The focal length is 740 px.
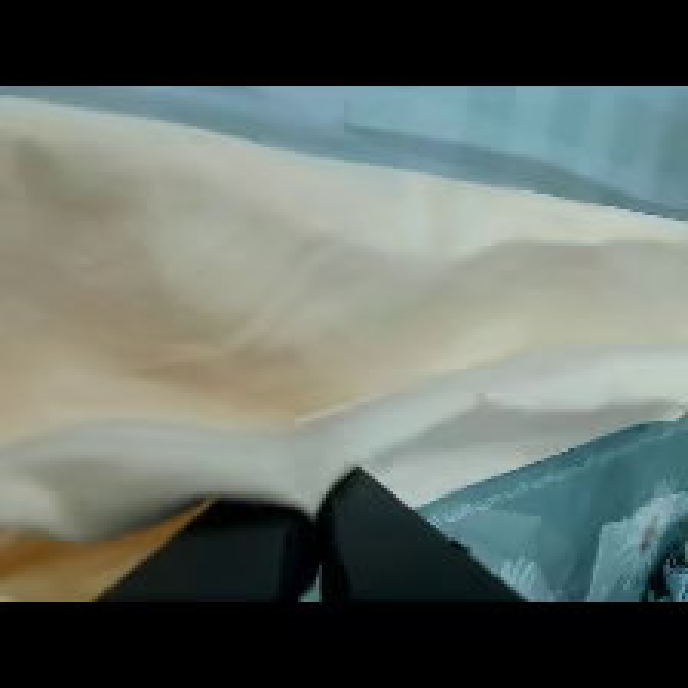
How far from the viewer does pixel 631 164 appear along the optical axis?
45.8 cm

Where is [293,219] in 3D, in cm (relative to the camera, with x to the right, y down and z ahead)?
(-1.0, -5.0, 27.2)

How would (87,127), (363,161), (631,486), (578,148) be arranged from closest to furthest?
(87,127) < (363,161) < (578,148) < (631,486)

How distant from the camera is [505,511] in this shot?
48.0cm

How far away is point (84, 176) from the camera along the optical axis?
0.703ft

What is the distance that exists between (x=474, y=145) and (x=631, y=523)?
1.554 feet

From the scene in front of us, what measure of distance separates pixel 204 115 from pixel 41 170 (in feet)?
0.18

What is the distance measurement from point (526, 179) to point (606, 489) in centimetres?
33.0

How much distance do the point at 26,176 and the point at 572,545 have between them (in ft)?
1.70

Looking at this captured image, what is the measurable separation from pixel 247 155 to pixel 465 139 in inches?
4.95

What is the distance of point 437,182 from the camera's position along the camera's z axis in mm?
326

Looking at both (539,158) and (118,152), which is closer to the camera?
(118,152)

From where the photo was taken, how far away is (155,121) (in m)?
0.23

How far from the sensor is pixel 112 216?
226 millimetres

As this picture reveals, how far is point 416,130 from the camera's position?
309 millimetres

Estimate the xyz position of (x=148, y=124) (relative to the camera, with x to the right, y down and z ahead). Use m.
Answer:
(-0.052, -0.070, 0.224)

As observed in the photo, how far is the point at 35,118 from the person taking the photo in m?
0.20

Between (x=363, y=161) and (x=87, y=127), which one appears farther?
(x=363, y=161)

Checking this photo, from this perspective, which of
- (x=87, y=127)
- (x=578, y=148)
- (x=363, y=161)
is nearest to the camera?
(x=87, y=127)

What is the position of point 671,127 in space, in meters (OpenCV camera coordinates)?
(0.231, -0.151, 0.486)

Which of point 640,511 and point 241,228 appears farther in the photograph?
point 640,511

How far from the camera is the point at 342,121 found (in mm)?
278

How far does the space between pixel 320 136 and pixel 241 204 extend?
4.3cm
